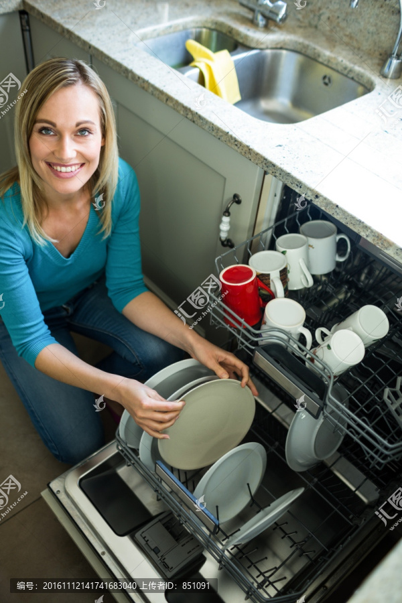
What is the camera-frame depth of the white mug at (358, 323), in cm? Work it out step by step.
Opposite edges: (319, 344), (384, 313)
True size across the view ≈ 13.5 cm
Size in pixels = √((384 − 319)² + (344 − 313)²) = 72 px
Focal length ≈ 510 px
Distance = focal length × true size ÷ size in pixels = 510 × 13.5 ÷ 72 = 95.6 cm
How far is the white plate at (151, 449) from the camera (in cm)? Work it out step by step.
Opposite edges: (144, 431), (153, 472)
True size across the view ≈ 8.5 cm
Size in pixels = √((153 − 144)² + (472 − 431)²) = 42 px
Distance = focal length × true size ÷ size in pixels = 510 × 8.5 ÷ 42 = 103.2 cm
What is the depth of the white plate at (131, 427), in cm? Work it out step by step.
Opposite edges: (124, 409), (137, 450)
True size across the view ≈ 8.9 cm
Size in pixels = √((137 − 124)² + (450 − 409)²) = 43 px
Distance = focal length × true size ÷ size in pixels = 510 × 8.9 ÷ 43 = 105.6 cm
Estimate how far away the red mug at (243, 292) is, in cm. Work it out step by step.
Opposite edges: (219, 274), (261, 316)
True size across the view ≈ 11.6 cm
Size in pixels = √((261 − 219)² + (316 − 274)²) = 59 px
Distance = focal length × true size ÷ size in pixels = 510 × 11.6 ÷ 59 = 100.3 cm
